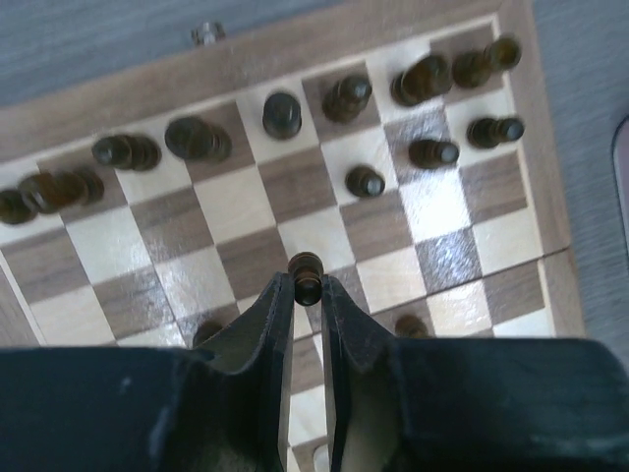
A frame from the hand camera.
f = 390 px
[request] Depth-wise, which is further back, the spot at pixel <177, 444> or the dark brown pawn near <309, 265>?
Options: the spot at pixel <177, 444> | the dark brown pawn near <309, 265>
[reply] the dark brown pawn near <309, 265>
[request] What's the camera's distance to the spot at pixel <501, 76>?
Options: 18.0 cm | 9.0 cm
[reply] 18.0 cm
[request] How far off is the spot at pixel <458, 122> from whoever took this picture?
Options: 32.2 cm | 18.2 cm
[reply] 18.2 cm
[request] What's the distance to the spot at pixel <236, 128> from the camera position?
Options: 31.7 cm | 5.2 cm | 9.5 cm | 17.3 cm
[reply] 17.3 cm
